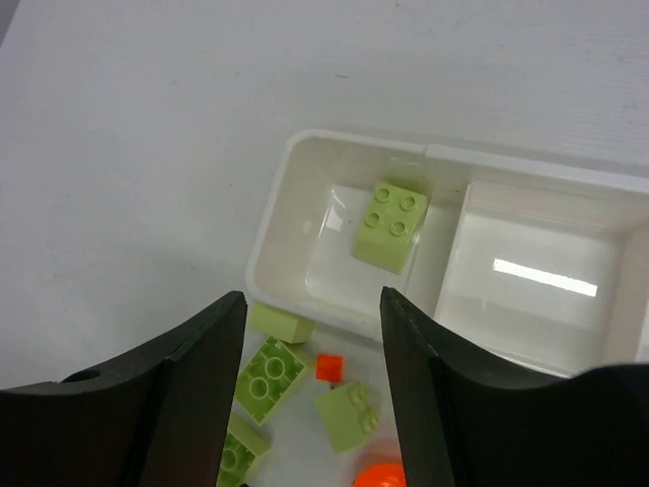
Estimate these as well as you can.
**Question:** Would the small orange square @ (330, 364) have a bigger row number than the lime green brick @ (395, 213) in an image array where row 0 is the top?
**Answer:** Yes.

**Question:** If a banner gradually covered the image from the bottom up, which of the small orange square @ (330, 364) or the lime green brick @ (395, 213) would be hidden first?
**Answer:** The small orange square.

